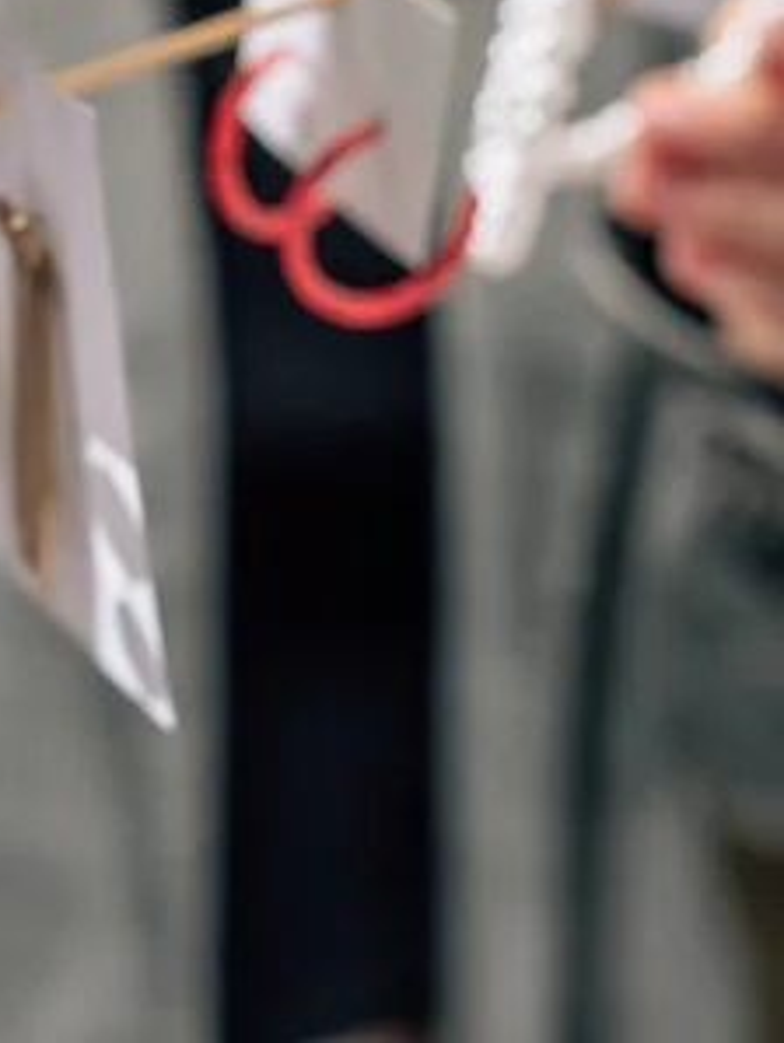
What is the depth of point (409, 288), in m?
0.673
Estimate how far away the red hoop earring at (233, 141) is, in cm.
68.0
